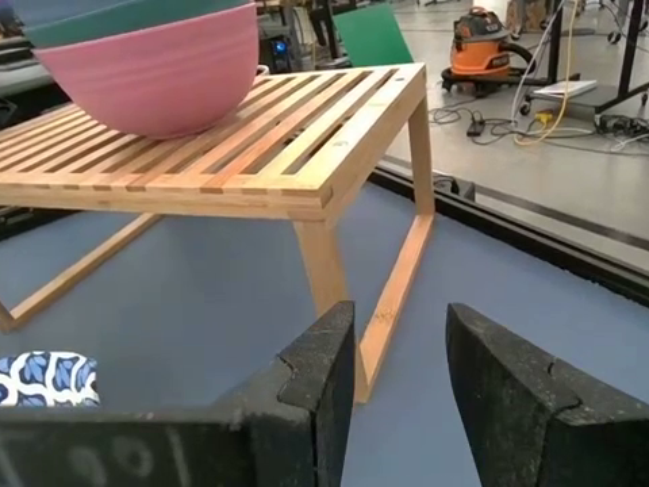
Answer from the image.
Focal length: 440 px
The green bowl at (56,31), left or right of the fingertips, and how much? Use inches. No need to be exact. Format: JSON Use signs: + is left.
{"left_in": 8}
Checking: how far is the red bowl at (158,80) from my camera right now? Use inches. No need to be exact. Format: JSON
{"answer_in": 11}
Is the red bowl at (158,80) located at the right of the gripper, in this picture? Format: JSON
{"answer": false}
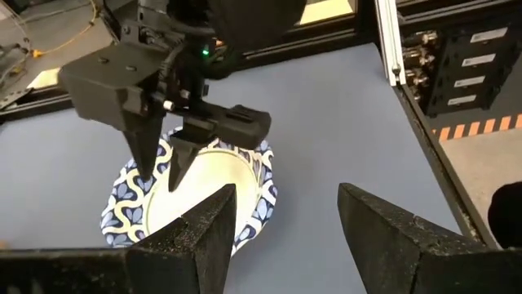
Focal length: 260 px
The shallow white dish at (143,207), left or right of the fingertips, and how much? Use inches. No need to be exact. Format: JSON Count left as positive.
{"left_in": 5}
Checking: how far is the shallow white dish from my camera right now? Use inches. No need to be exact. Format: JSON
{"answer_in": 11}
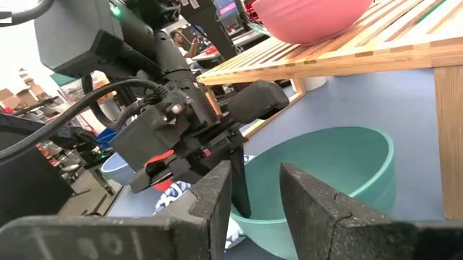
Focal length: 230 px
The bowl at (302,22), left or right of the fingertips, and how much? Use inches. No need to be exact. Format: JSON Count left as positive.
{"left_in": -3}
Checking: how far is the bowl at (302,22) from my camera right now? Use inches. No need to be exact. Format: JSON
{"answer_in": 10}
